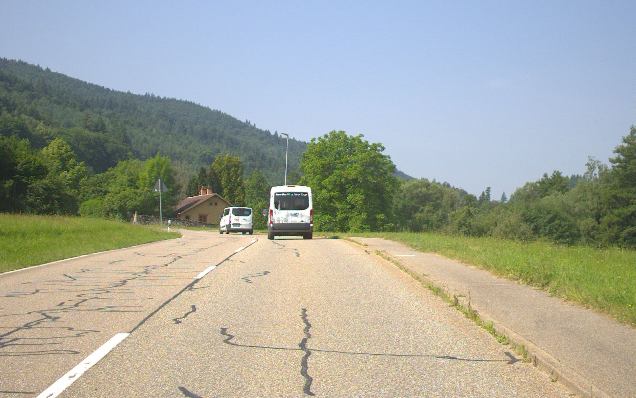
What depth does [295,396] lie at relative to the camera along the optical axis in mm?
8303

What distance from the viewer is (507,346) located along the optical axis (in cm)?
1085

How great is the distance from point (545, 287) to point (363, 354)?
6860 millimetres

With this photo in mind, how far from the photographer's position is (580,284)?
1524 cm

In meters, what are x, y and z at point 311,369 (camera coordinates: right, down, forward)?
(-0.04, 1.46, 9.58)

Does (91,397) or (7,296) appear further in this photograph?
(7,296)

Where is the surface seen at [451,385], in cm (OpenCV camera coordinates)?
(105, 146, 877)

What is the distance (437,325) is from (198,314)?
9.48ft

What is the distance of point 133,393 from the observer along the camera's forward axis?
8.24 m

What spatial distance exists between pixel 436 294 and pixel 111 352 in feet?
23.3

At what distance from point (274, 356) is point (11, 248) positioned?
1833 centimetres

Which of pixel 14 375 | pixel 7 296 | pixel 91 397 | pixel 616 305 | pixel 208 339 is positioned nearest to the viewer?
pixel 91 397

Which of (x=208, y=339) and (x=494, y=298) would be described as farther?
(x=494, y=298)

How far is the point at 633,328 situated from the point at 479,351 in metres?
2.21

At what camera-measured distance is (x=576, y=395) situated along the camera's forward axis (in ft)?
27.3

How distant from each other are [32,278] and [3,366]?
1056 cm

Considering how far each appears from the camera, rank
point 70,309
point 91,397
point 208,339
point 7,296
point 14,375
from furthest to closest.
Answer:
point 7,296 → point 70,309 → point 208,339 → point 14,375 → point 91,397

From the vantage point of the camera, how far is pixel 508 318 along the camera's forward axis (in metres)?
12.7

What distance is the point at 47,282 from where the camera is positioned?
19.0m

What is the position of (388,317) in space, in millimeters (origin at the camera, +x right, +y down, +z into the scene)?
(851, 1436, 13405)

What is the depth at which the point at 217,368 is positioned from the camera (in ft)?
31.1

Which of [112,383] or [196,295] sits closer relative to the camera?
[112,383]

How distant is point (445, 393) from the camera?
27.6 ft
